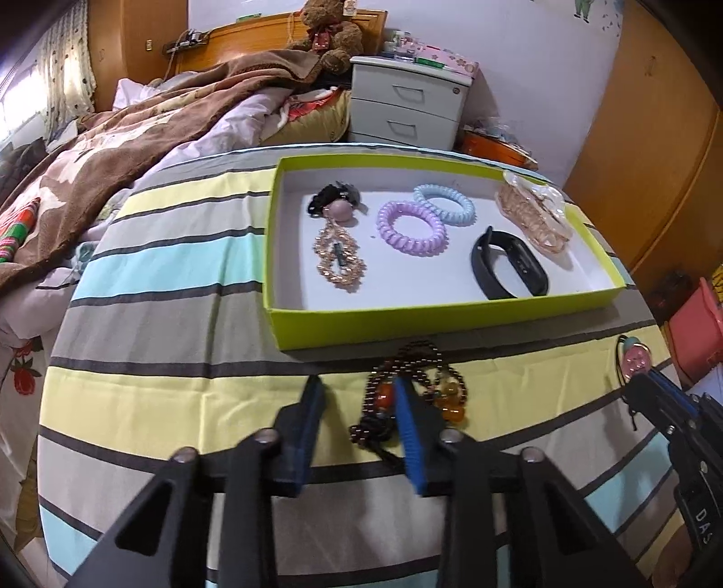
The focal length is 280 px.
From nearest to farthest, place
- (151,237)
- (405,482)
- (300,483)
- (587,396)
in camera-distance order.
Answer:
(300,483) < (405,482) < (587,396) < (151,237)

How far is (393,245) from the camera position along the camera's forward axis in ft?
0.598

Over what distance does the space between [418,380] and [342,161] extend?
177mm

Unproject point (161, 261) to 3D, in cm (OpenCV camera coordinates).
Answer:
(-14.2, -3.6, 16.3)

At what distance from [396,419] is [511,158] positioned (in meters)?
1.238

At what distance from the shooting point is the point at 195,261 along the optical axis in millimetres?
165

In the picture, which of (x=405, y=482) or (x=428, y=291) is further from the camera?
(x=428, y=291)

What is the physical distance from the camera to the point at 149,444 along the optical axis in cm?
9.7

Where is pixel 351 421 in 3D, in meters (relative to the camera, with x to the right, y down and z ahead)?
(-0.003, 0.050, 0.120)

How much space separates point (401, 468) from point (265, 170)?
0.269 m

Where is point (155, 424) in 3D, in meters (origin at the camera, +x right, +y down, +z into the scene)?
(-0.102, 0.057, 0.104)

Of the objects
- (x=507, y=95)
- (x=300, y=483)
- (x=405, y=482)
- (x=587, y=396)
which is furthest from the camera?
(x=507, y=95)

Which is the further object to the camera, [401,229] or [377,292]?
[401,229]

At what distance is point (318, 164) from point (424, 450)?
21.1 centimetres

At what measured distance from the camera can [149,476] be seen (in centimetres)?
8.8

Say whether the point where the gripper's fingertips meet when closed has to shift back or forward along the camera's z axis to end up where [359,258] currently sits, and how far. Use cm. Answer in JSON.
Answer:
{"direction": "forward", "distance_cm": 4.4}

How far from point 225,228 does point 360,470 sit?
18.2 centimetres

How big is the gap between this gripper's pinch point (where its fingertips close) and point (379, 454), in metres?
0.036

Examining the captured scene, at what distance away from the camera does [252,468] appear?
0.062 m

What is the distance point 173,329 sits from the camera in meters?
0.135

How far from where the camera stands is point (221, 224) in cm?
18.8

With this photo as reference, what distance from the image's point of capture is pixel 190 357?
0.127 m

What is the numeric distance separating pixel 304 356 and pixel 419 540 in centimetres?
10.6

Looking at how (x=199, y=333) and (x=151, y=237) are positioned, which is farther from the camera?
(x=151, y=237)

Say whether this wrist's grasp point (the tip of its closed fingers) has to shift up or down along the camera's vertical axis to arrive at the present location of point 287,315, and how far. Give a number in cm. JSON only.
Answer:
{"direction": "up", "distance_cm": 3.3}

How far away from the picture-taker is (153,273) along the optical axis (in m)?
0.156

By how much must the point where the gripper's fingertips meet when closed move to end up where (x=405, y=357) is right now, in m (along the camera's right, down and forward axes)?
(0.025, -0.011, 0.009)
